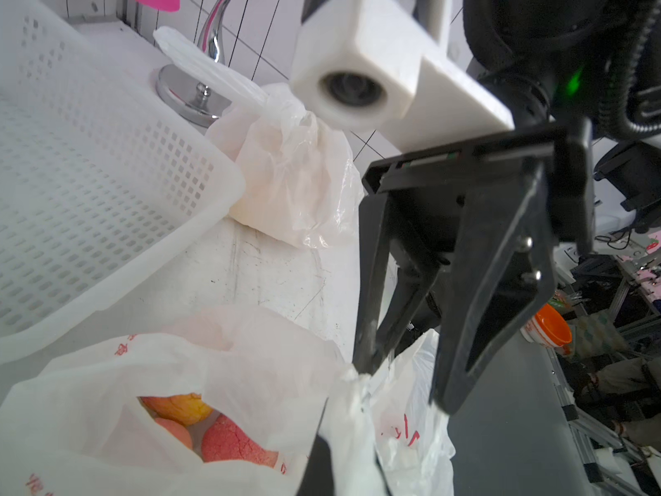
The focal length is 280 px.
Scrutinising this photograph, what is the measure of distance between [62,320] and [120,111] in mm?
265

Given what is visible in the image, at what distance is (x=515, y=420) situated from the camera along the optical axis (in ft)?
1.686

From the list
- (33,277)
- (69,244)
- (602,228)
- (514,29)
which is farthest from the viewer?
(602,228)

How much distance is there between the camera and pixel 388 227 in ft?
0.447

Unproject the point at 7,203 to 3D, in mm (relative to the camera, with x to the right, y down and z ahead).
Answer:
(-313, -41, 275)

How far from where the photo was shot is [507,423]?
1.628 feet

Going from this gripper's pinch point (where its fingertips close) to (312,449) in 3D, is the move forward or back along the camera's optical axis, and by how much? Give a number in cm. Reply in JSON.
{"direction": "back", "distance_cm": 2.5}

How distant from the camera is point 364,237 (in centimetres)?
13.5

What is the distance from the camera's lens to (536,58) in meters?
0.138

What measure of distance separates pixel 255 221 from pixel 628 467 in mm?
924

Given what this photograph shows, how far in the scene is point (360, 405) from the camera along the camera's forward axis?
8.4cm

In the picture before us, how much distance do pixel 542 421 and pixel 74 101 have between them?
0.916 metres

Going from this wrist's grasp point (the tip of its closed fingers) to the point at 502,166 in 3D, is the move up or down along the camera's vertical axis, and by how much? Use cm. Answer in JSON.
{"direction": "up", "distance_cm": 7.9}

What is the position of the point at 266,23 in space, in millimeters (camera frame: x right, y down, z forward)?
(-126, -413, 551)

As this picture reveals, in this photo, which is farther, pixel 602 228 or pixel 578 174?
pixel 602 228

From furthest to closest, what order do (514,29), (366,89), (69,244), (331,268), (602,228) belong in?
(331,268) → (602,228) → (69,244) → (514,29) → (366,89)

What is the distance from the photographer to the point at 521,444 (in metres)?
0.489

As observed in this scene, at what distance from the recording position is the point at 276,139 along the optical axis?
360 mm

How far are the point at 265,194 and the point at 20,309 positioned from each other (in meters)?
0.243

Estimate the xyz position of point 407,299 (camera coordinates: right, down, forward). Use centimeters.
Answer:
(4.2, 2.6, 15.0)

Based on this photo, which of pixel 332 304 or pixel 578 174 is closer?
pixel 578 174

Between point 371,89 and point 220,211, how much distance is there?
239mm

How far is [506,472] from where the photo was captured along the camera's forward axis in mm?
437

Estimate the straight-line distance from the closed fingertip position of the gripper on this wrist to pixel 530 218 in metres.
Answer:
0.093

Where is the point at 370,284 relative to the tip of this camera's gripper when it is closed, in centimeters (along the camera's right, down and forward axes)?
(1.7, -3.5, 2.9)

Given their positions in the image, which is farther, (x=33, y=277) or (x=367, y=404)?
(x=33, y=277)

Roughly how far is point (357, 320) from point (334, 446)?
0.187 feet
